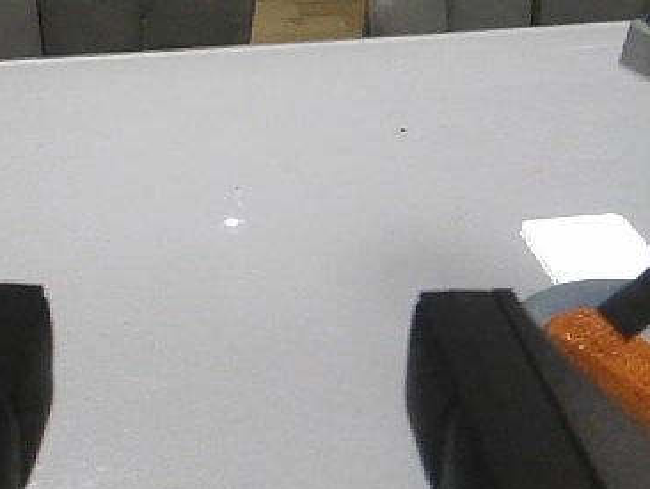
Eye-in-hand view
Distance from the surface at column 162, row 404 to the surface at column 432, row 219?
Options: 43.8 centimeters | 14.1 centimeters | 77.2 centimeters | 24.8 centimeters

24.8 centimeters

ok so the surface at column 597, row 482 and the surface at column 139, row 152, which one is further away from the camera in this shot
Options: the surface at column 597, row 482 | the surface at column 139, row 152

the surface at column 139, row 152

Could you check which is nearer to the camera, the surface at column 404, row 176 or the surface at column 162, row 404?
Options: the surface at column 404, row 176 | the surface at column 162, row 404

the surface at column 162, row 404

